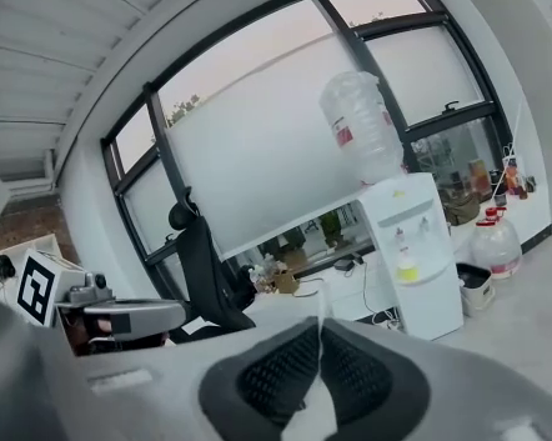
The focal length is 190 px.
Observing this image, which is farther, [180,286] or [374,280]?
[180,286]

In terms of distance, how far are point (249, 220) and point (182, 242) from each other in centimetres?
59.7

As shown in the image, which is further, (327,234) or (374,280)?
(327,234)

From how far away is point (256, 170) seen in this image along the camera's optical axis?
1.465 m

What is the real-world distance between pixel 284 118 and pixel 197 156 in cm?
81.2

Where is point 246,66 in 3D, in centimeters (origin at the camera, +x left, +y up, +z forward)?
(29.1, 125.4, 134.2)

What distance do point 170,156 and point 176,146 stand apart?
120mm

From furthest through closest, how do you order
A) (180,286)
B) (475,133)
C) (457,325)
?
(180,286)
(475,133)
(457,325)

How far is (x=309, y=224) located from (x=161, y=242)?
155.2 centimetres

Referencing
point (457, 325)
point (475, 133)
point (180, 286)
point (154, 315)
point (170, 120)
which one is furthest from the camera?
point (180, 286)

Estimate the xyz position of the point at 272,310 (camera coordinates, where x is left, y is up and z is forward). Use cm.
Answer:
(3.6, -61.2, 122.4)

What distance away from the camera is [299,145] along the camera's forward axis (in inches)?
52.49

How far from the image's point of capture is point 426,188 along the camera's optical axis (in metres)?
0.572

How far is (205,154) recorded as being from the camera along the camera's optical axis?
158.3cm

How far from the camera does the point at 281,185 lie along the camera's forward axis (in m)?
1.428

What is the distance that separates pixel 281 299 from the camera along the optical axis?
127.6 centimetres

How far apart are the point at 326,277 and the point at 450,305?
2.540ft

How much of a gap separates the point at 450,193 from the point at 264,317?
1.765 meters

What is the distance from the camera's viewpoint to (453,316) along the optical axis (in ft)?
2.005

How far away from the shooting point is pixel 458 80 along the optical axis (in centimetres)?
83.8

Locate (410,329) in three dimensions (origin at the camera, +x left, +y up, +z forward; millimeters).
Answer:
(-639, -544, 695)

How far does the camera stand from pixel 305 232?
1.545 metres
